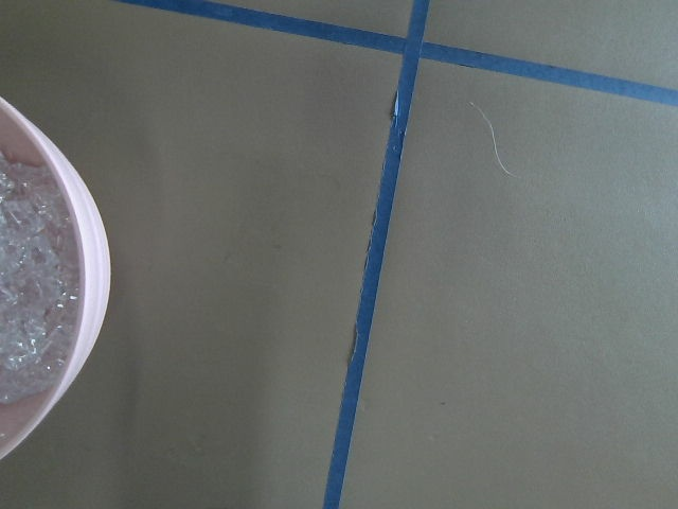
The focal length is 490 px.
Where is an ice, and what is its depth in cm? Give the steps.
Location: (38, 248)
Edges: (39, 168), (39, 391)
Size in the image = 391 - 168 = 223 px
True size ≈ 12.3 cm
Distance from the camera = focal length × true size / size in the image = 490 × 12.3 / 223 = 27.0 cm
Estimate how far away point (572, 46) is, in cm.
31.2
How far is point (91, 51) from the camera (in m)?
0.30
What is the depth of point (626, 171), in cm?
31.6
